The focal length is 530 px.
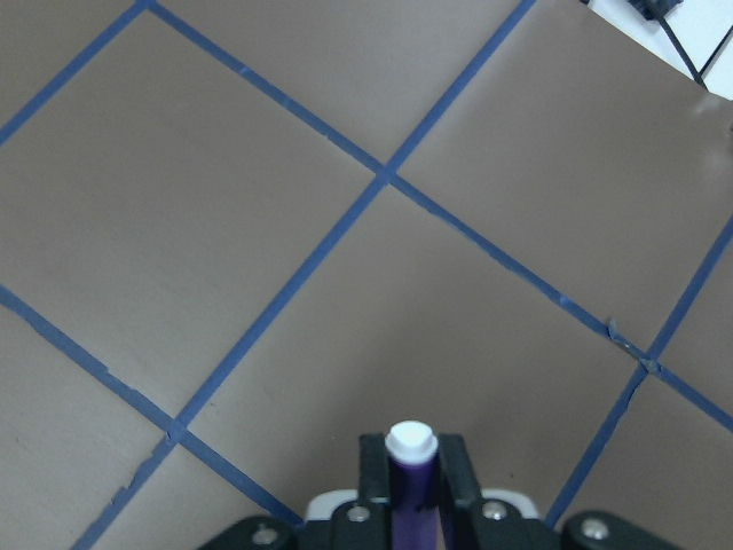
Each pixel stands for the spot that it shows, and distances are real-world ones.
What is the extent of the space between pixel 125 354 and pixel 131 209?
10.2 cm

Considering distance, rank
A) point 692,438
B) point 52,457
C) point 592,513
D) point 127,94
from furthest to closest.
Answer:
point 127,94 → point 692,438 → point 52,457 → point 592,513

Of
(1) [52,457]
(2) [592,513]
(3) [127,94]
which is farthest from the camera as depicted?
(3) [127,94]

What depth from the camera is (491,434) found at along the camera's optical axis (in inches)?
13.80

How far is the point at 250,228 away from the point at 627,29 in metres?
0.352

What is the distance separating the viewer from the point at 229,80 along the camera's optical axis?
405mm

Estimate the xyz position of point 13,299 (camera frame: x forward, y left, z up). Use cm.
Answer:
(35.3, 23.7, -1.5)

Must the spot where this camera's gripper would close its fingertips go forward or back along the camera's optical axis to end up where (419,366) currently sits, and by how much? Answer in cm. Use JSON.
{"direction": "forward", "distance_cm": 19.9}

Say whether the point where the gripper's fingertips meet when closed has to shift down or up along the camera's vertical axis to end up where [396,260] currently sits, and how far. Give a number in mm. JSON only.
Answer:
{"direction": "up", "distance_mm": 69}

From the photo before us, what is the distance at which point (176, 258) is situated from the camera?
36.7cm

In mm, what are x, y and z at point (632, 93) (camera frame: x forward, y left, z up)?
(427, -212, 148)

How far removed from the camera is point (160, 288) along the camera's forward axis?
36.1 cm

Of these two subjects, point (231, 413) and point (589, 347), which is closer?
point (231, 413)

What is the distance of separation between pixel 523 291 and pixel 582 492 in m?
0.137

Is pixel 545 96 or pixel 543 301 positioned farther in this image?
pixel 545 96

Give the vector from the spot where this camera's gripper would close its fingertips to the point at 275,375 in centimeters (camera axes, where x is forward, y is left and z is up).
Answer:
(19.1, 7.5, -0.7)

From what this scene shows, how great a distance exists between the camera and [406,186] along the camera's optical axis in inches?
15.46

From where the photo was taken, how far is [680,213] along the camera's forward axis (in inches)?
15.83

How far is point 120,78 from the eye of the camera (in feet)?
1.311

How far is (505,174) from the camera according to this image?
40.1 cm

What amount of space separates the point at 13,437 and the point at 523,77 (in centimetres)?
44.3

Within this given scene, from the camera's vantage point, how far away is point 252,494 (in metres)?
0.331

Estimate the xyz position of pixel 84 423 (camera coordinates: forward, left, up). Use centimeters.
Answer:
(33.6, 18.1, -9.3)

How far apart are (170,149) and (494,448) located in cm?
30.9

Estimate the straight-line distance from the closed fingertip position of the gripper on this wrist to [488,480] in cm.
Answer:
20.7

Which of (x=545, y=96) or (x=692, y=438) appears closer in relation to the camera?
(x=692, y=438)

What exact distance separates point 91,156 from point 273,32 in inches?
6.59
